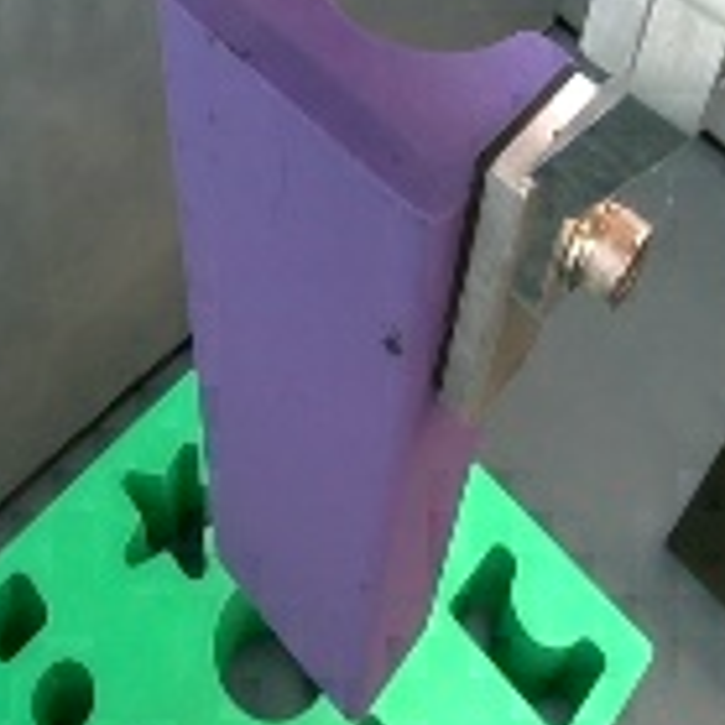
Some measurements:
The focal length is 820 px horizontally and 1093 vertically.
What distance separates the green board located at x=23, y=659 from the camera? ~13.2 inches
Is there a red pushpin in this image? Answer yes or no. no
